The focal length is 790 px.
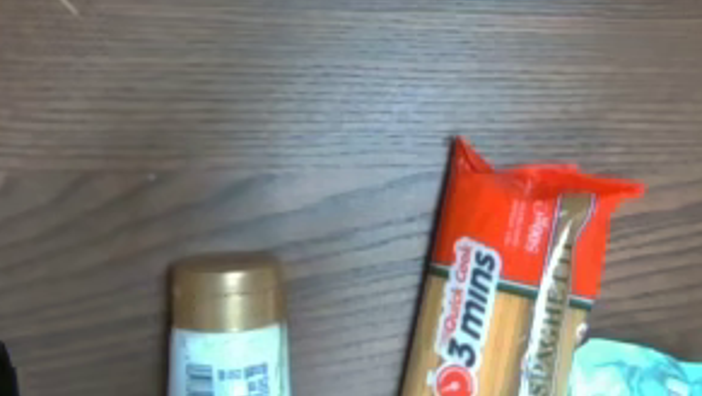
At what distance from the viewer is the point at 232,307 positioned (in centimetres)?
34.7

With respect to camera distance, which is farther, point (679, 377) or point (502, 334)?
point (679, 377)

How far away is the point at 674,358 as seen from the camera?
0.395 metres

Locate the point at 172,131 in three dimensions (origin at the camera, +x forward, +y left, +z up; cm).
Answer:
(38.7, 8.5, 3.3)

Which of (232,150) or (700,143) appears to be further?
(700,143)

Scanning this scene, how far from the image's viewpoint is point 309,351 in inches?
15.45

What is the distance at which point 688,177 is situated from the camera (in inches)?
16.31

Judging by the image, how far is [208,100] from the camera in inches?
15.30

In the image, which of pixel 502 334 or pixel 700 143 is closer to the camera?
pixel 502 334

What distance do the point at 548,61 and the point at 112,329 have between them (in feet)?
0.834

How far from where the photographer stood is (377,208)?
396mm

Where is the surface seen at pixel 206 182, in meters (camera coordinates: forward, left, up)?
(0.388, 0.069, 0.008)

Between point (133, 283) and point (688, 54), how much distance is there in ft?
1.029

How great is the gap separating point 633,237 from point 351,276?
0.497ft

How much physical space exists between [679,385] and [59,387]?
0.295 meters

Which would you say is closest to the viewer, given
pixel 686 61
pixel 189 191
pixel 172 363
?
pixel 172 363

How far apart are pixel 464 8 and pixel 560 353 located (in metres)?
0.179

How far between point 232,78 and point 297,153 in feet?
0.160

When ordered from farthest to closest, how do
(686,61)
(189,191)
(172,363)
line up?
1. (686,61)
2. (189,191)
3. (172,363)

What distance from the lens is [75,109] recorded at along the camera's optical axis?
1.254 ft

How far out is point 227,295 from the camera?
0.347 meters

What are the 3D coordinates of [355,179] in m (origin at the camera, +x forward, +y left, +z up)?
(0.396, -0.003, 0.010)

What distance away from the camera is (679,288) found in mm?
413
